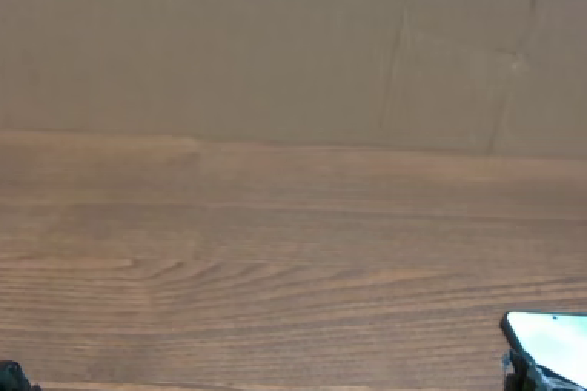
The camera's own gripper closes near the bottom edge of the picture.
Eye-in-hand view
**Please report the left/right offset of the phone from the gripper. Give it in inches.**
Roughly 8.1 inches to the right for the phone.

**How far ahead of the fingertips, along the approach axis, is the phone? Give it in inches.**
It's 7.5 inches.

